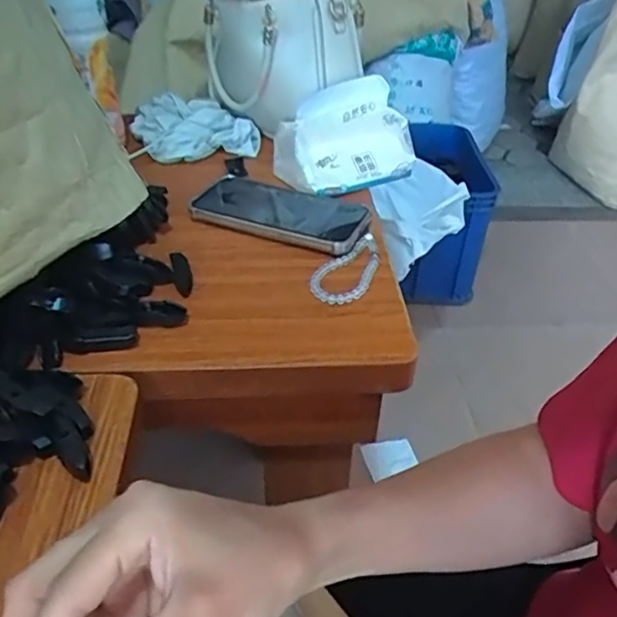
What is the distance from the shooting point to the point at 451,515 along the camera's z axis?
0.31 m

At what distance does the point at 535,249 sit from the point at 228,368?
4.647 feet

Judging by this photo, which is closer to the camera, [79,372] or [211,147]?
[79,372]

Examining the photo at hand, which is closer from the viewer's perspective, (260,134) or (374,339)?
(374,339)

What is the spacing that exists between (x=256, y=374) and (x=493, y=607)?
0.22 meters

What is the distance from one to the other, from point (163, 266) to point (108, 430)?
0.579ft

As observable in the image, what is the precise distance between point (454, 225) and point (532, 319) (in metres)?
0.72

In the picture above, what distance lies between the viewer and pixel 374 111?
0.64 meters

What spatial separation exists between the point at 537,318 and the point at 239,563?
4.852ft

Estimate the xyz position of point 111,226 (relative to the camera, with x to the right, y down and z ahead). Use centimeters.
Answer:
(-16.1, -6.7, 50.0)

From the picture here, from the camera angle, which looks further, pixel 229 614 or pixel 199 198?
pixel 199 198

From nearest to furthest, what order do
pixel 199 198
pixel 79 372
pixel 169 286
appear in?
1. pixel 79 372
2. pixel 169 286
3. pixel 199 198

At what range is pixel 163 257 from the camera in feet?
1.73

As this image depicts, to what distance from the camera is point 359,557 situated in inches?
10.94

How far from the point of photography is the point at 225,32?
68.7 centimetres

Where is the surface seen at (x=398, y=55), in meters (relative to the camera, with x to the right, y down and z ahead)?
(0.221, -0.621, 1.496)

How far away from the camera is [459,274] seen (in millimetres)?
1379

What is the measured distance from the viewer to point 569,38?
189.6cm

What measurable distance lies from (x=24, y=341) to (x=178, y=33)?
81.3 centimetres

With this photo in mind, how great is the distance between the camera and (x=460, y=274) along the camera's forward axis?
54.71 inches

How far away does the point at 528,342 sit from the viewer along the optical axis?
154.5cm

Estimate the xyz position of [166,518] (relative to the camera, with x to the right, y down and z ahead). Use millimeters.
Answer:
(-53, 78, 227)

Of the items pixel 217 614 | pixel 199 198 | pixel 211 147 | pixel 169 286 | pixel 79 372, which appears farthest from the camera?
pixel 211 147
